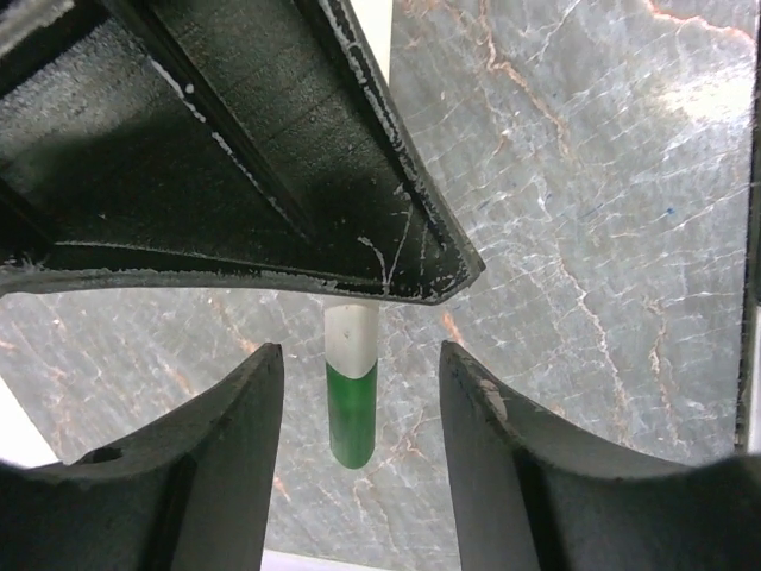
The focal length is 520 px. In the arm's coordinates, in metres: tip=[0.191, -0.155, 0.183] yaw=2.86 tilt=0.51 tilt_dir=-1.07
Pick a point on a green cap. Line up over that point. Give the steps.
Green cap: pixel (351, 416)
Going straight down, the gripper lands at: (360, 351)
Gap right in the image: about 0.006 m
Gap up in the image: about -0.005 m
Image right, in the arm's axes = (cos(yaw), sin(yaw)) = (cos(2.86), sin(2.86)) = (-0.961, 0.278)
Image up, in the arm's axes = (-sin(yaw), cos(yaw)) = (-0.278, -0.961)
Move = gap right * image right + gap up * image up = 0.006 * (-0.961, 0.278) + (-0.005) * (-0.278, -0.961) = (-0.004, 0.006) m
Target = tip + move = (0.191, -0.155) + (-0.004, 0.006) = (0.187, -0.149) m
Distance to move = sqrt((-0.004)^2 + 0.006^2) = 0.007 m
Lined up to begin with (within 0.02 m)? 0.007 < 0.02, so yes
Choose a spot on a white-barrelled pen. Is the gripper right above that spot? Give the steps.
White-barrelled pen: pixel (351, 337)
Going straight down, the gripper lands at: (360, 351)
Gap right in the image: about 0.008 m
Gap up in the image: about 0.023 m
Image right, in the arm's axes = (cos(yaw), sin(yaw)) = (cos(2.86), sin(2.86)) = (-0.961, 0.278)
Image up, in the arm's axes = (-sin(yaw), cos(yaw)) = (-0.278, -0.961)
Move = gap right * image right + gap up * image up = 0.008 * (-0.961, 0.278) + 0.023 * (-0.278, -0.961) = (-0.014, -0.020) m
Target = tip + move = (0.191, -0.155) + (-0.014, -0.020) = (0.177, -0.175) m
Distance to move = sqrt((-0.014)^2 + (-0.020)^2) = 0.024 m
Lined up (within 0.02 m)? 0.024 >= 0.02, so no
